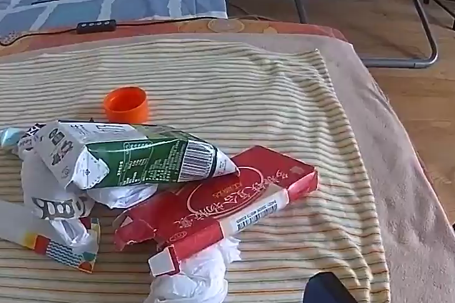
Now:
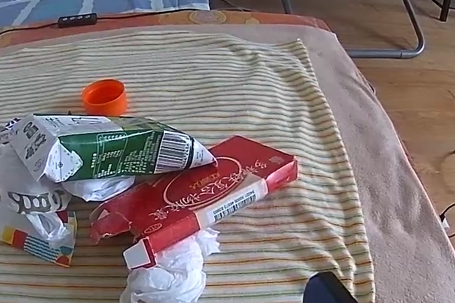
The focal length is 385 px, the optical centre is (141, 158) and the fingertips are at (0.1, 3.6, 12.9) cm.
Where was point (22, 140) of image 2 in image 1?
[47, 147]
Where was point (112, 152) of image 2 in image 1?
[137, 161]
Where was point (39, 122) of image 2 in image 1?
[65, 129]
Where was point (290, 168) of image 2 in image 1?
[310, 178]
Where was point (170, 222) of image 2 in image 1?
[194, 230]
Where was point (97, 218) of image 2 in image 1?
[120, 225]
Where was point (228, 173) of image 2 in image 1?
[251, 183]
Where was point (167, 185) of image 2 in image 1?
[190, 194]
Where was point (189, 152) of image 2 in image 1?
[212, 161]
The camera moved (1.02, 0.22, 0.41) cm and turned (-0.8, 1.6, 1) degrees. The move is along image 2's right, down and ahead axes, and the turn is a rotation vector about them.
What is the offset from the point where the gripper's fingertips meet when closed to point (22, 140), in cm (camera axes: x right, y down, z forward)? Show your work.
Match in image 1: (47, 147)
Lens distortion: too large to triangulate
Depth ≈ 27.5 cm
Right of the camera ≈ -8.8 cm
Down from the camera ≈ -1.3 cm
Offset = (right, down, depth) - fingertips = (-8.8, -1.3, 27.5) - (0.1, 3.6, 12.9) = (-8.9, -4.9, 14.6) cm
Between the fingers? no
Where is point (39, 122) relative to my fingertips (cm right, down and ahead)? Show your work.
Match in image 1: (65, 129)
Lens distortion: too large to triangulate
Depth ≈ 27.8 cm
Right of the camera ≈ -7.6 cm
Down from the camera ≈ -2.6 cm
Offset = (right, down, depth) - fingertips = (-7.6, -2.6, 27.8) - (0.1, 3.6, 12.9) = (-7.7, -6.2, 14.9) cm
Between the fingers? no
